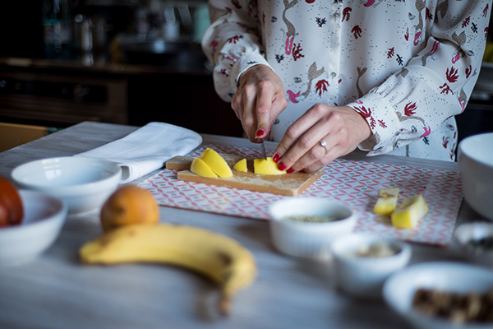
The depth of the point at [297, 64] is 1224mm.
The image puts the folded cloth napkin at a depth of 1060mm.
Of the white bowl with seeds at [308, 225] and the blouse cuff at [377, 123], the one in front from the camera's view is the white bowl with seeds.
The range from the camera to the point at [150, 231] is 723mm.
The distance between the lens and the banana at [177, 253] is 723mm.
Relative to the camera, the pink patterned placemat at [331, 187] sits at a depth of 948mm.
